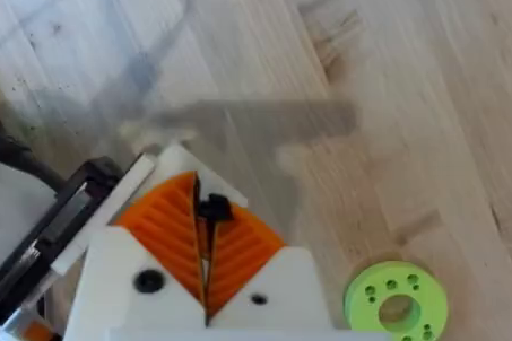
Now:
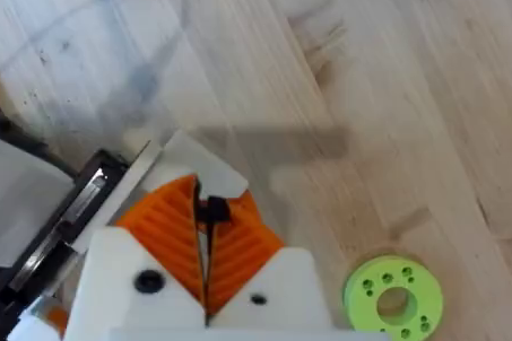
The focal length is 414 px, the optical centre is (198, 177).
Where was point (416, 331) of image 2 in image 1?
[418, 339]
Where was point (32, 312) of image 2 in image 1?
[6, 330]
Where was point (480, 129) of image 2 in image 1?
[499, 131]
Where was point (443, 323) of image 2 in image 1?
[447, 332]
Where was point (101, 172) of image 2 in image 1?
[86, 186]
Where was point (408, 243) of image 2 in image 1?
[415, 249]
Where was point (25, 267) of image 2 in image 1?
[1, 284]
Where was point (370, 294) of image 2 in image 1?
[372, 300]
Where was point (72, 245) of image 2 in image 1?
[52, 264]
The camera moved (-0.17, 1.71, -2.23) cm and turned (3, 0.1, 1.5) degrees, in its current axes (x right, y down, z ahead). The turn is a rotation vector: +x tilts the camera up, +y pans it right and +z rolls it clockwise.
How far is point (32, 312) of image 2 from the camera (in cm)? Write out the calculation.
In image 1: (6, 330)
Lens distortion: small
With the camera's turn undone = (6, 330) rotated by (-3, -0.1, -1.5) degrees = (5, 360)
Parallax in y = 360 − 312 = 48 px
Pixels from centre = 360 − 177 = 183 px
Depth = (focal length × move down − pixels from centre × move ahead) / parallax = (414 × 1.71 − 183 × (-2.23)) / 48 = (707.94 − (-408.09)) / 48 = 1116.03 / 48 = 23.3 cm
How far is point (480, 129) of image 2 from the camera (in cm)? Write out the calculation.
In image 1: (499, 131)
Lens distortion: small
With the camera's turn undone = (499, 131) rotated by (-3, -0.1, -1.5) degrees = (495, 145)
Parallax in y = 145 − 129 = 16 px
Pixels from centre = 145 − 177 = -32 px
Depth = (focal length × move down − pixels from centre × move ahead) / parallax = (414 × 1.71 − (-32) × (-2.23)) / 16 = (707.94 − 71.36) / 16 = 636.58 / 16 = 39.8 cm
